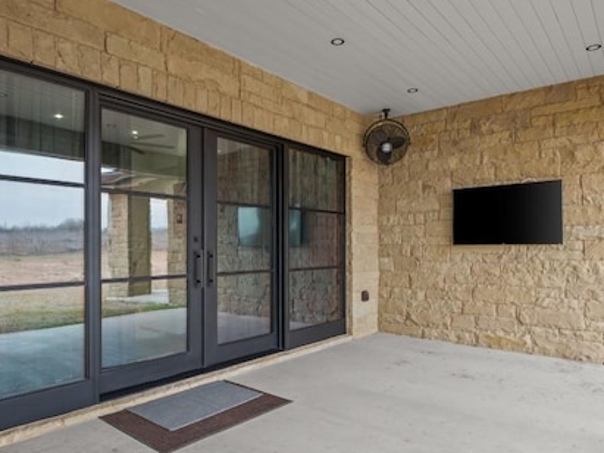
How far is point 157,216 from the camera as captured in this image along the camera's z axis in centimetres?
349

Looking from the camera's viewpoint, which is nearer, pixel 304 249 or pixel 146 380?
pixel 146 380

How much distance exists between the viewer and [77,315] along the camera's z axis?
115 inches

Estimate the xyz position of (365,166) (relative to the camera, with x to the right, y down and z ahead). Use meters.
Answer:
(0.83, -0.78, 5.65)

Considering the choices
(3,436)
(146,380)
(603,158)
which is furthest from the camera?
(603,158)

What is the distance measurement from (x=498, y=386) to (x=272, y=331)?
2.18 metres

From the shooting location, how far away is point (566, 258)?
4.43 metres

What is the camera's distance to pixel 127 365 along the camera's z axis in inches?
126

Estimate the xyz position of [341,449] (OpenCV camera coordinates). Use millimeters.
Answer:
(230, 1296, 2458)

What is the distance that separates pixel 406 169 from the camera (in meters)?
5.58

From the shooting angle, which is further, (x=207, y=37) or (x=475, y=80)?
(x=475, y=80)

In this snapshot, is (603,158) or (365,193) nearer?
(603,158)

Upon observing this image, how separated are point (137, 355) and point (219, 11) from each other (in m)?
2.65

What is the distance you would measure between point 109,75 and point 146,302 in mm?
1702

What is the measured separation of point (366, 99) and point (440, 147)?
43.8 inches

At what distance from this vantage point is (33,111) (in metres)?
2.81

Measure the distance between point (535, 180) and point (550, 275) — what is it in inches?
40.6

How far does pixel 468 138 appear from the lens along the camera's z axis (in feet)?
16.8

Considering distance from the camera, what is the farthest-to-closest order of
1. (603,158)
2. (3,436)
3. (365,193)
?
(365,193) → (603,158) → (3,436)

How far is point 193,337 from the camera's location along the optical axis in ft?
12.0

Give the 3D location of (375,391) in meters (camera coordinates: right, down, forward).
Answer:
(0.59, 1.34, 3.43)

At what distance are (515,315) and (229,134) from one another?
3.61 meters

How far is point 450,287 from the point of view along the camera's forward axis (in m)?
5.15
